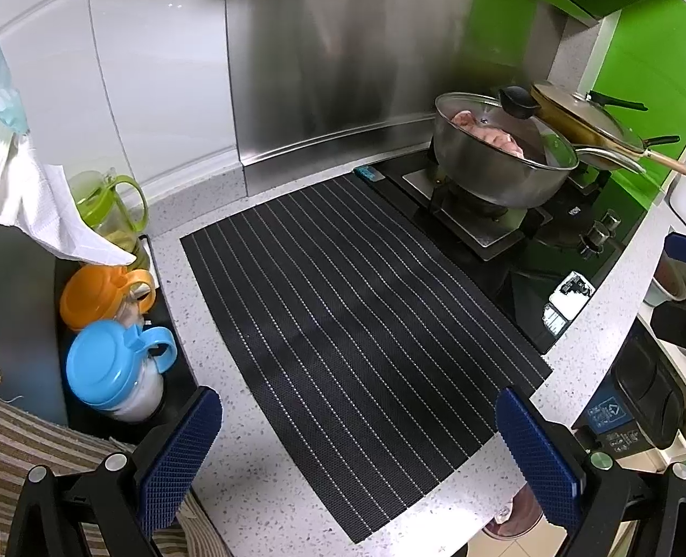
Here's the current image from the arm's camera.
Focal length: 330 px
Which one is more distant from the lens: pixel (231, 548) or pixel (260, 276)?
pixel (260, 276)
What distance is pixel (325, 46) from the camera at? Round it.
0.38 m
Pixel (540, 442) and pixel (378, 68): which is further from the camera?
pixel (378, 68)
i need the depth for pixel (383, 408)
Round it.
0.31 m
What's the spatial distance between pixel (378, 68) and pixel (260, 276)? Round it.
0.37 m
What's the depth of pixel (551, 104) in this frame? Round it.
0.52 m
Length of the straight line joining pixel (231, 548) and pixel (540, 442)? Round it.
0.29 m
